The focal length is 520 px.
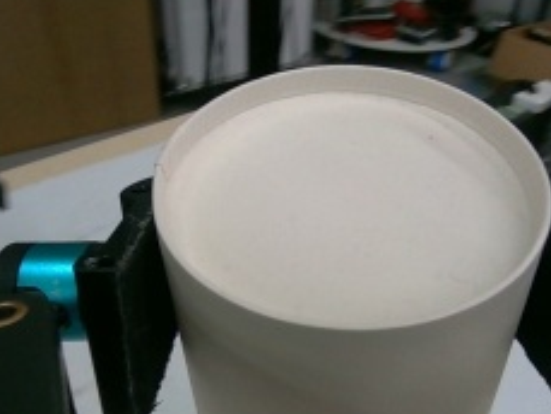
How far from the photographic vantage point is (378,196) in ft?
0.265

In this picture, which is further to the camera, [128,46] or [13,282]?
[128,46]

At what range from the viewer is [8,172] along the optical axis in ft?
2.198

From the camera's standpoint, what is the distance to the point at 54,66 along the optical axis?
187.3 cm

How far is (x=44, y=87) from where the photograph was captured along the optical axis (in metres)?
1.888

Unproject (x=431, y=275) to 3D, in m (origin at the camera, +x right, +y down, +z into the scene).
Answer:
(0.021, 0.009, 0.070)

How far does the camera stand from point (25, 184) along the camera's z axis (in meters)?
0.649

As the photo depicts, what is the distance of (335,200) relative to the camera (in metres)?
0.080

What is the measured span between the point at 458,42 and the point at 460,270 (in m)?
3.173

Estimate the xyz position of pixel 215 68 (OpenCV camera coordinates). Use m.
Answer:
(-0.256, -0.593, 2.302)

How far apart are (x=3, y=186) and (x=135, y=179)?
0.806 ft

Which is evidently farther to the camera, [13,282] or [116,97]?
[116,97]

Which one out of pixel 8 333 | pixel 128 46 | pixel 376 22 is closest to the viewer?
pixel 8 333

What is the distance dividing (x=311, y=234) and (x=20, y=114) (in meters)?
2.042

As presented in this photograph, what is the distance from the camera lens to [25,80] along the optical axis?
1837 millimetres

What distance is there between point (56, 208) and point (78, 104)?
1.514 metres

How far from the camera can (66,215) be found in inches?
23.53

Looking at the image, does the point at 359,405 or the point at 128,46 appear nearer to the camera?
the point at 359,405

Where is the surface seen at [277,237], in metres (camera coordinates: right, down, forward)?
(0.000, 0.004, 0.076)

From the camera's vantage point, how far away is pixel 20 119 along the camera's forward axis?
1.891 meters

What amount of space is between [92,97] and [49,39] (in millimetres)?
253

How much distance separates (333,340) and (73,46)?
2042 millimetres

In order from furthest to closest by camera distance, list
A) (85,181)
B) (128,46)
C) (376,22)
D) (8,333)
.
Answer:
(376,22) > (128,46) > (85,181) > (8,333)
